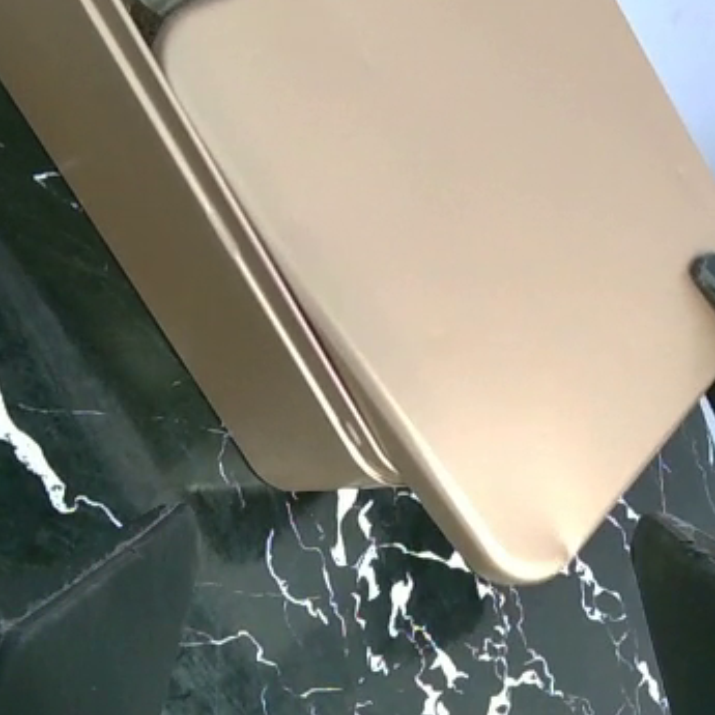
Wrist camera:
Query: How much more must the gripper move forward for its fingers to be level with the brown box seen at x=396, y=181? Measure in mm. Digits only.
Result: 115
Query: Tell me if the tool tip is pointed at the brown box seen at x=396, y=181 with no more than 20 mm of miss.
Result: Yes.
